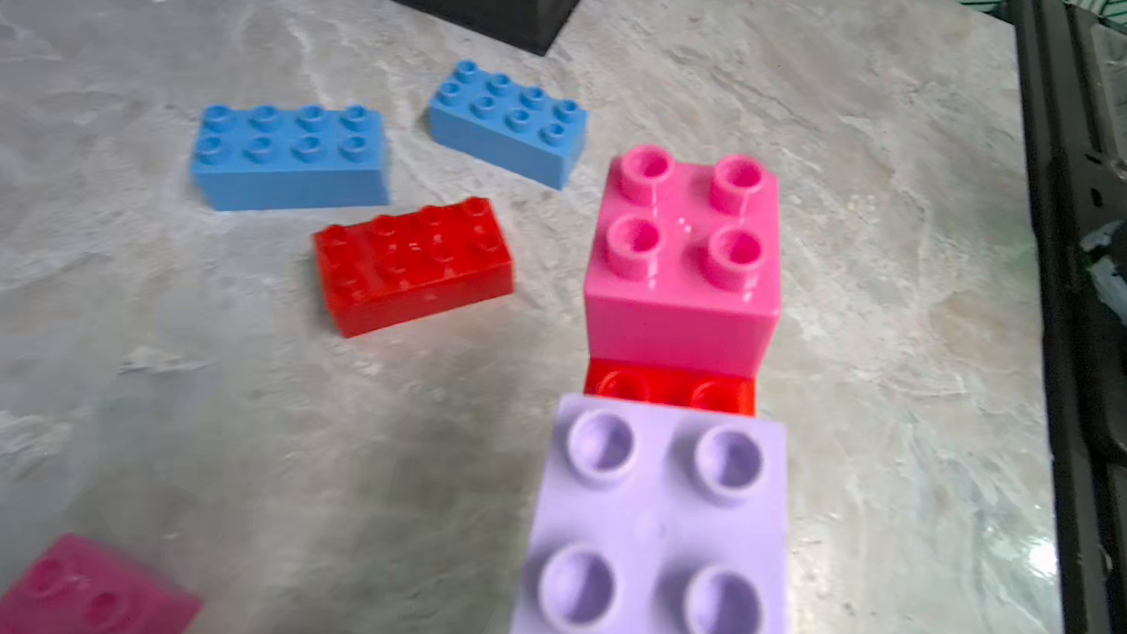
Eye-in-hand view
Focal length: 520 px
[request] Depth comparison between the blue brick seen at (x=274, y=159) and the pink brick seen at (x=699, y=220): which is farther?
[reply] It would be the blue brick.
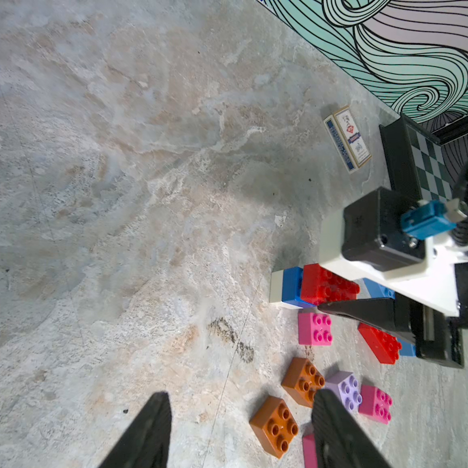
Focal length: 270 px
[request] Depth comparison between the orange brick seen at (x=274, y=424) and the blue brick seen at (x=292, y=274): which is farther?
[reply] It would be the blue brick.
